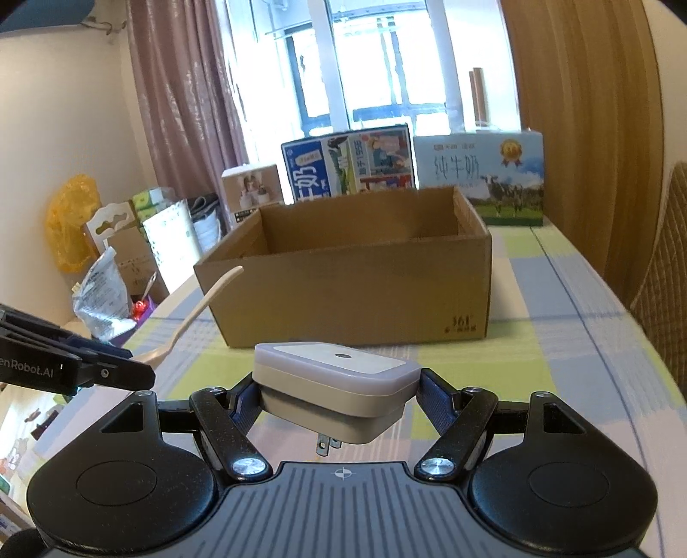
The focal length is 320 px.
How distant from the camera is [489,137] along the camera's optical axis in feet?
1.730

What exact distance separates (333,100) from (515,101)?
48.16 inches

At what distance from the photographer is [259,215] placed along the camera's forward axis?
0.523 m

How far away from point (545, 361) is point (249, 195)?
0.662 meters

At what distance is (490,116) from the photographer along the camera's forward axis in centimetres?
83.2

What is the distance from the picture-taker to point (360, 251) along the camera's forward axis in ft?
1.025

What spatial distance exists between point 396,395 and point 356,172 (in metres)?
0.624

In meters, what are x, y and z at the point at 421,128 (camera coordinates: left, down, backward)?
(-0.782, -1.679, -2.838)

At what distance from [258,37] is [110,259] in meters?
2.277

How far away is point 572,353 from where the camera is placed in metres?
0.293

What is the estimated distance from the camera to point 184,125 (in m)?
1.560

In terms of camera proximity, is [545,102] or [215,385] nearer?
[215,385]

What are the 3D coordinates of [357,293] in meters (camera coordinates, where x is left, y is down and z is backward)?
(-0.016, -0.004, -0.340)

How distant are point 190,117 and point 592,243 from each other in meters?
1.974

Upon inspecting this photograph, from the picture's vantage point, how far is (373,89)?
270.3cm

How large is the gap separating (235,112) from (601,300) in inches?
68.27

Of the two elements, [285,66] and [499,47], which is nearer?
[499,47]

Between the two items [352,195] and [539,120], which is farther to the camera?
[539,120]

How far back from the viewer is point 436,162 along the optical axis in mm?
595

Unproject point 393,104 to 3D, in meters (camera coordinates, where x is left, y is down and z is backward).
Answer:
(-0.508, -1.912, -2.751)

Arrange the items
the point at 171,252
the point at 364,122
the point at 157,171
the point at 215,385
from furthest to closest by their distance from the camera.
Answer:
the point at 364,122 → the point at 157,171 → the point at 171,252 → the point at 215,385

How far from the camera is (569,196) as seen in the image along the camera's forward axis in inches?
25.71

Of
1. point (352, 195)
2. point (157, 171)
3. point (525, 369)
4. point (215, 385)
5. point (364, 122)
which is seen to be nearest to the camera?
point (525, 369)
